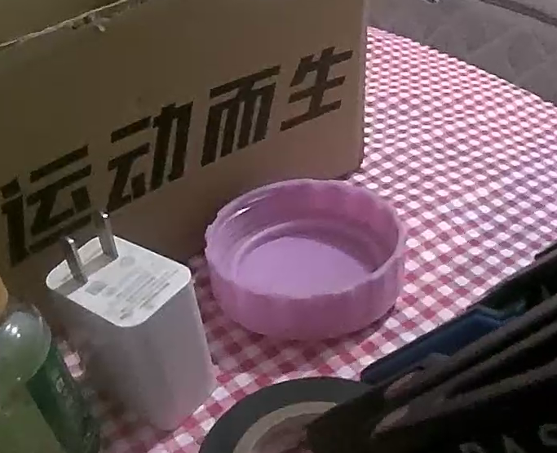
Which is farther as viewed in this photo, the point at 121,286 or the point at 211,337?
the point at 211,337

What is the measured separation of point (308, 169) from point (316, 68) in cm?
5.0

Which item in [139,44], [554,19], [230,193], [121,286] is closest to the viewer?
[121,286]

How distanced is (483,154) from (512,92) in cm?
9.5

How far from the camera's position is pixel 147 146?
216mm

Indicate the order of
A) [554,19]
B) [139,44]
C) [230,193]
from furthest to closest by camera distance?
[554,19] → [230,193] → [139,44]

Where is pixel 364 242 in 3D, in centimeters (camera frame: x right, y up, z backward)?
(3.5, -0.6, -24.5)

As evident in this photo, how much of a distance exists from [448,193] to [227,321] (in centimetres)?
12.8

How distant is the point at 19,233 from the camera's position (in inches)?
7.70

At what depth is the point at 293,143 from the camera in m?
0.267

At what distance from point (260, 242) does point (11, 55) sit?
0.128 m

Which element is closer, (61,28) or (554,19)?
(61,28)

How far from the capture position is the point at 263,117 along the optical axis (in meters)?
0.248

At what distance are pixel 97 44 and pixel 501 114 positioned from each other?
261mm

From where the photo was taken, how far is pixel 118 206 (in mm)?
219

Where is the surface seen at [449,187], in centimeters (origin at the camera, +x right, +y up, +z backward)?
(8.2, 2.1, -28.9)

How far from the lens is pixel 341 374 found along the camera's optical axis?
0.199 metres

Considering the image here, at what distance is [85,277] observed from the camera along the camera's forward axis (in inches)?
6.95

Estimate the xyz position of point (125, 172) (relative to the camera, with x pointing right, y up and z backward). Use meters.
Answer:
(-0.055, 0.021, -0.216)

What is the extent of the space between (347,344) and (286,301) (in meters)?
0.030

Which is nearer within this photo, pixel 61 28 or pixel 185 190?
pixel 61 28

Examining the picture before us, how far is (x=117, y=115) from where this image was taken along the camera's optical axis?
0.662 feet

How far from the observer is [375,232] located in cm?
24.1
